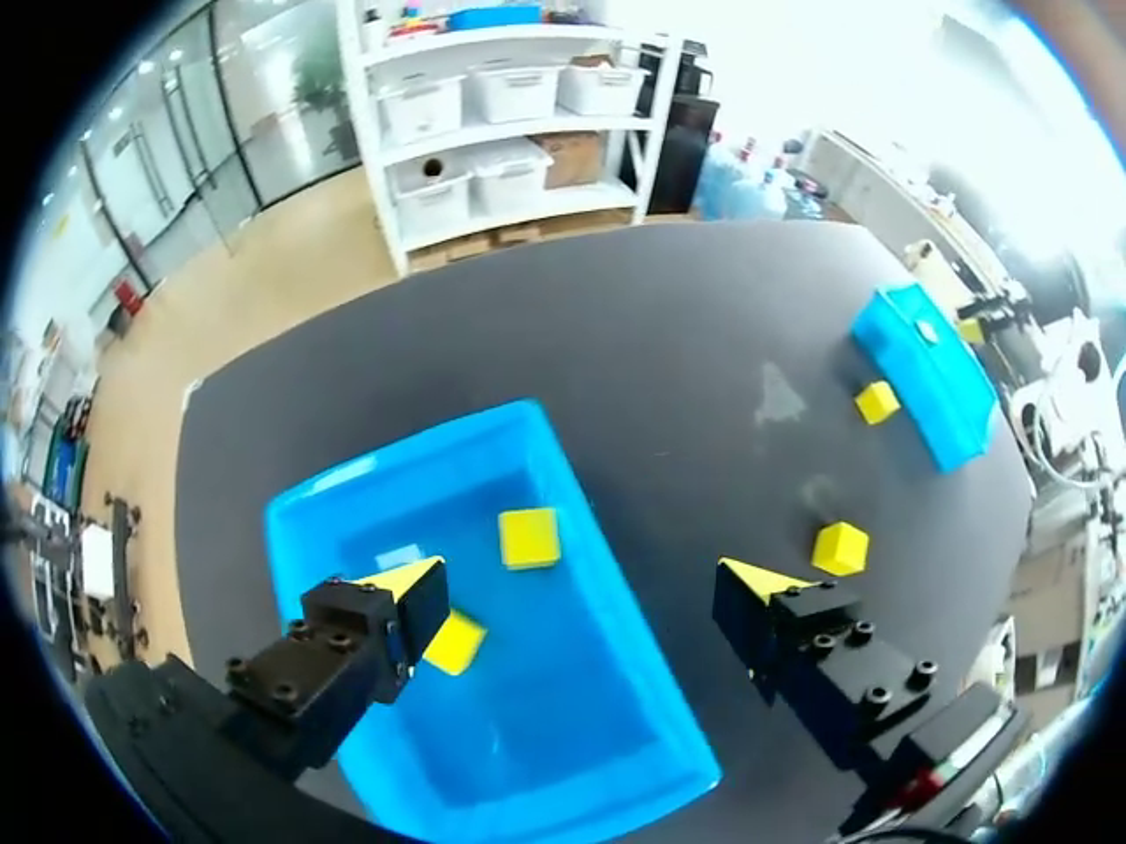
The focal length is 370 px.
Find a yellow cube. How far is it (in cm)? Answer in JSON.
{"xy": [530, 535], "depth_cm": 20.8}
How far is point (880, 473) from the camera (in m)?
0.269
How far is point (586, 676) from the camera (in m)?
0.189
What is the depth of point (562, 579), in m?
0.216
